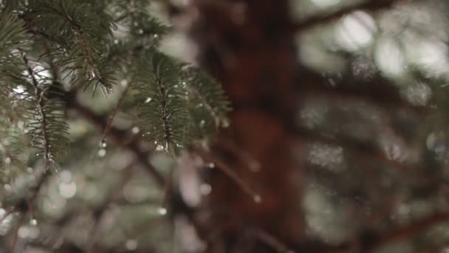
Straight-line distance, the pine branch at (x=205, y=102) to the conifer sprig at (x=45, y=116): 14 cm.
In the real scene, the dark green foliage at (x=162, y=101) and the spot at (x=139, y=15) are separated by 12 cm, point to point.
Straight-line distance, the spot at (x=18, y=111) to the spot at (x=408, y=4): 57 cm.
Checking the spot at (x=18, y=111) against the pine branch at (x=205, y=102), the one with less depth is the spot at (x=18, y=111).
